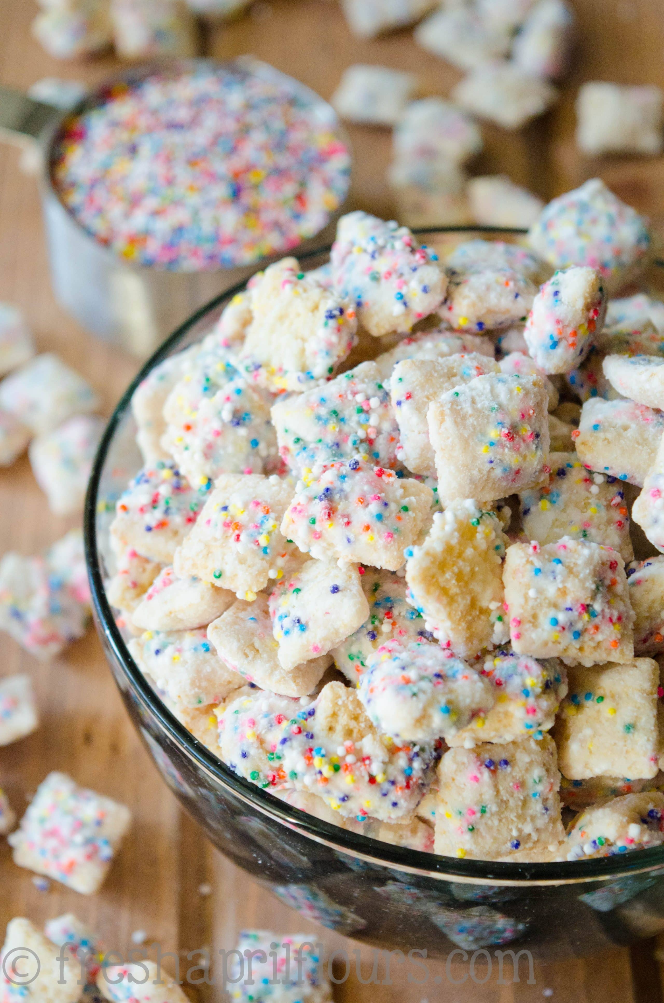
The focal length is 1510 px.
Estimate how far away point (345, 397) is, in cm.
26.2
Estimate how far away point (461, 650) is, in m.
0.240
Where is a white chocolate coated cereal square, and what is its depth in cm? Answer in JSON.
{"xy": [460, 579], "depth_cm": 23.9}
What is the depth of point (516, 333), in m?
0.278
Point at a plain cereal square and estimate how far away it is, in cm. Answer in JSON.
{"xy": [569, 602], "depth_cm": 23.7}
